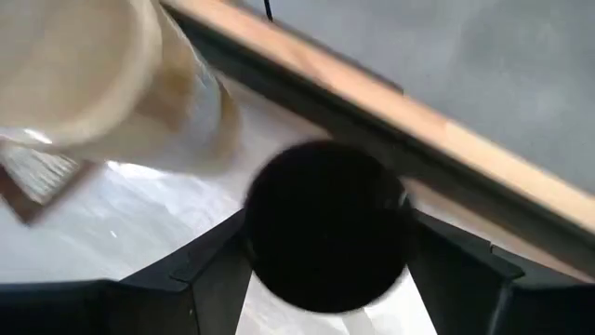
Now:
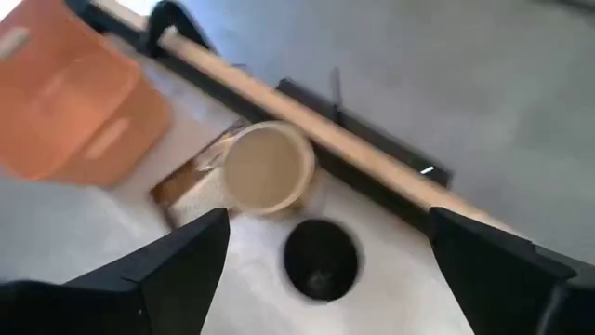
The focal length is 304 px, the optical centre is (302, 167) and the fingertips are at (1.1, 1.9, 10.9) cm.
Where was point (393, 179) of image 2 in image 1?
[333, 81]
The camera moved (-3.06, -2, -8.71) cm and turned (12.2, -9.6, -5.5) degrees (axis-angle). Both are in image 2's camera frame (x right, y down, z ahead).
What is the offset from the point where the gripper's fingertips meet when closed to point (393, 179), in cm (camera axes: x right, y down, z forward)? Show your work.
Match in image 1: (333, 81)
Lens distortion: small
Without the rotation = (333, 81) rotated by (-12.2, 9.6, 5.5) degrees = (389, 152)
Disparity in y = 152 − 179 = -27 px
Pixels from centre = 152 − 167 = -15 px
Depth = (focal length × move down − pixels from centre × move ahead) ÷ disparity = (304 × (-2) − (-15) × (-8.71)) ÷ (-27) = (-608 − 130.65) ÷ (-27) = -738.65 ÷ (-27) = 27.4 cm
Right of the camera = (x − centre x) × depth ÷ focal length = (393 − 302) × 27.4 ÷ 304 = 8.2 cm
Down from the camera = (y − centre y) × depth ÷ focal length = (179 − 167) × 27.4 ÷ 304 = 1.1 cm
Offset = (right, down, depth) − fingertips = (8.2, 1.1, 27.4) − (1.1, 1.9, 10.9) = (7.1, -0.8, 16.5) cm
Between the fingers? no
